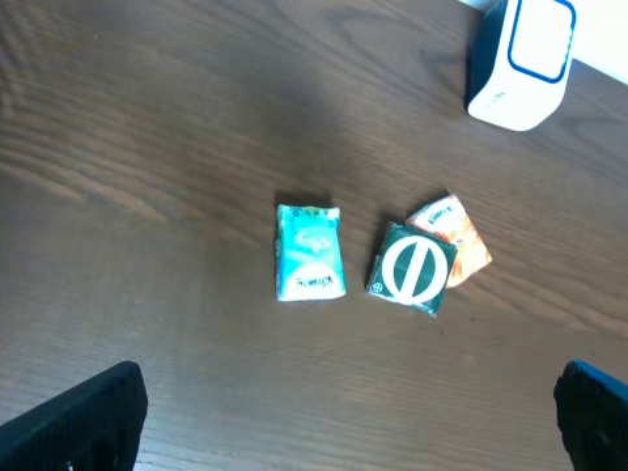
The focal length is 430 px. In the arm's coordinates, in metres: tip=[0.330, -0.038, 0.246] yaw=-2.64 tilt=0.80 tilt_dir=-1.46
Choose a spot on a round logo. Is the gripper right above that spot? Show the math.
Round logo: at (427, 247)
Going straight down, the gripper lands at: (223, 361)
Gap right in the picture ≈ 0.154 m
Gap up in the picture ≈ 0.095 m
Picture right, in the arm's axes = (cos(yaw), sin(yaw)) = (cos(-2.64), sin(-2.64)) = (-0.877, -0.481)
Picture up, in the arm's axes = (-sin(yaw), cos(yaw)) = (0.481, -0.877)
Move = gap right × picture right + gap up × picture up = 0.154 × (-0.877, -0.481) + 0.095 × (0.481, -0.877) = (-0.089, -0.157) m
Target = tip + move = (0.330, -0.038) + (-0.089, -0.157) = (0.241, -0.195) m
Length of the move = √((-0.089)² + (-0.157)²) = 0.180 m
Lined up (within 0.02 m)? 0.180 ≥ 0.02, so no
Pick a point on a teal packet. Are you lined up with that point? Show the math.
Teal packet: at (310, 268)
Going straight down, the gripper lands at: (223, 361)
Gap right in the picture ≈ 0.055 m
Gap up in the picture ≈ 0.070 m
Picture right, in the arm's axes = (cos(yaw), sin(yaw)) = (cos(-2.64), sin(-2.64)) = (-0.877, -0.481)
Picture up, in the arm's axes = (-sin(yaw), cos(yaw)) = (0.481, -0.877)
Move = gap right × picture right + gap up × picture up = 0.055 × (-0.877, -0.481) + 0.070 × (0.481, -0.877) = (-0.015, -0.088) m
Target = tip + move = (0.330, -0.038) + (-0.015, -0.088) = (0.315, -0.126) m
Length of the move = √((-0.015)² + (-0.088)²) = 0.089 m
Lined up (within 0.02 m)? 0.089 ≥ 0.02, so no
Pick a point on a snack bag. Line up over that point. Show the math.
Snack bag: at (441, 220)
Going straight down, the gripper lands at: (223, 361)
Gap right in the picture ≈ 0.178 m
Gap up in the picture ≈ 0.126 m
Picture right, in the arm's axes = (cos(yaw), sin(yaw)) = (cos(-2.64), sin(-2.64)) = (-0.877, -0.481)
Picture up, in the arm's axes = (-sin(yaw), cos(yaw)) = (0.481, -0.877)
Move = gap right × picture right + gap up × picture up = 0.178 × (-0.877, -0.481) + 0.126 × (0.481, -0.877) = (-0.096, -0.196) m
Target = tip + move = (0.330, -0.038) + (-0.096, -0.196) = (0.234, -0.234) m
Length of the move = √((-0.096)² + (-0.196)²) = 0.218 m
Lined up to begin with (within 0.02 m)? 0.218 ≥ 0.02, so no
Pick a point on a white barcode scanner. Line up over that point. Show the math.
White barcode scanner: at (520, 54)
Going straight down, the gripper lands at: (223, 361)
Gap right in the picture ≈ 0.247 m
Gap up in the picture ≈ 0.292 m
Picture right, in the arm's axes = (cos(yaw), sin(yaw)) = (cos(-2.64), sin(-2.64)) = (-0.877, -0.481)
Picture up, in the arm's axes = (-sin(yaw), cos(yaw)) = (0.481, -0.877)
Move = gap right × picture right + gap up × picture up = 0.247 × (-0.877, -0.481) + 0.292 × (0.481, -0.877) = (-0.076, -0.375) m
Target = tip + move = (0.330, -0.038) + (-0.076, -0.375) = (0.254, -0.413) m
Length of the move = √((-0.076)² + (-0.375)²) = 0.383 m
Lined up to begin with (within 0.02 m)? 0.383 ≥ 0.02, so no
